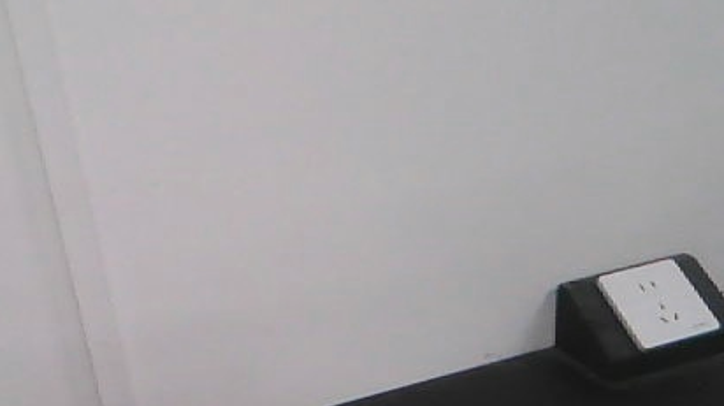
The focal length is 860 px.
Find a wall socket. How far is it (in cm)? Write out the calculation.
Location: (658, 303)
Endpoints: (634, 267), (681, 339)
Size in the image = √((681 − 634)² + (339 − 267)²) = 86 px
Real size ≈ 8.5 cm
Depth = focal length × real size / size in the image = 860 × 8.5 / 86 = 85.0 cm
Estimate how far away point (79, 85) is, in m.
0.636
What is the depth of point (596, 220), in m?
0.840
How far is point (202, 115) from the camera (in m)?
0.676
